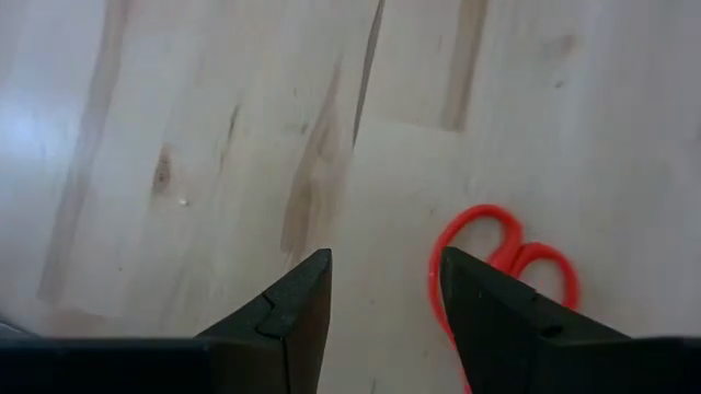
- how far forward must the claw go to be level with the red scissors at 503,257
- Roughly 2.5 cm ahead of the tips.
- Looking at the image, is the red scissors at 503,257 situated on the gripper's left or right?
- Right, no doubt.
